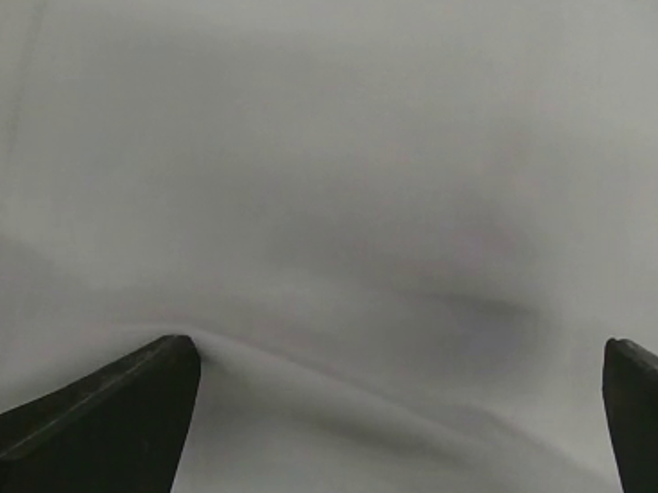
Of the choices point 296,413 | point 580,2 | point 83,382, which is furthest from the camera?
point 296,413

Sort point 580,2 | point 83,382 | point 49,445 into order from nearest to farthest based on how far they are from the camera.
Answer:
point 49,445, point 83,382, point 580,2

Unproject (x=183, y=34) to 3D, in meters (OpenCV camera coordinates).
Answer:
(-0.031, -0.046, 0.157)

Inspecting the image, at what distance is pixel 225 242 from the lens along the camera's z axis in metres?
0.167

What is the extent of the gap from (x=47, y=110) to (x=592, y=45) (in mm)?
123

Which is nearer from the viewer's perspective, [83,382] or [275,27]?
[83,382]

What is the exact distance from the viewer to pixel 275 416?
176 millimetres

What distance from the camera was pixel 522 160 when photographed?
162 millimetres

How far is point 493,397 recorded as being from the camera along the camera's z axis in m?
0.175

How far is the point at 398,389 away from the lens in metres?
0.175

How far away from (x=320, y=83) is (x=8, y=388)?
10.1 cm

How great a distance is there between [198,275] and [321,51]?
0.059m

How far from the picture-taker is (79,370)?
0.174 metres

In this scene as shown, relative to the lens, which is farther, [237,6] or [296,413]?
[296,413]

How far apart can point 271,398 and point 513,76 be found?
0.097 metres

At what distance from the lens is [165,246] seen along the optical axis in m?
0.167

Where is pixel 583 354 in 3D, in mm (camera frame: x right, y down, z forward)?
(65, 28, 172)

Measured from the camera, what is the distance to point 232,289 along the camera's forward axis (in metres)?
0.169

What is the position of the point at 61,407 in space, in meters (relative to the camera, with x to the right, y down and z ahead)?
(-0.038, 0.023, 0.108)

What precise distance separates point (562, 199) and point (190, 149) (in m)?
0.087

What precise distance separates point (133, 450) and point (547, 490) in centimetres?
11.2

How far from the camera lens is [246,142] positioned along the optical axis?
16.2 centimetres
